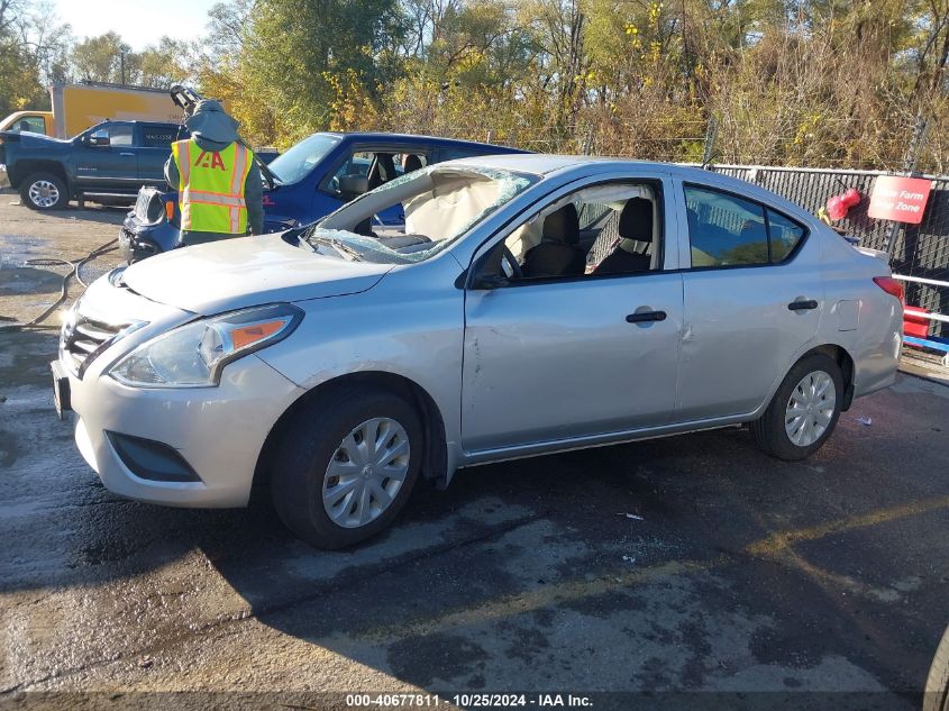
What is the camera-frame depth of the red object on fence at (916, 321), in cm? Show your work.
Opposite edges: (917, 306), (917, 337)
True size parallel to the image plane ~ 33.1 cm
Apparent size = 337 - 306 = 31 px
Focal length ~ 830 px
Distance = focal length * true size / apparent size = 830 * 33.1 / 31 = 886.2 cm
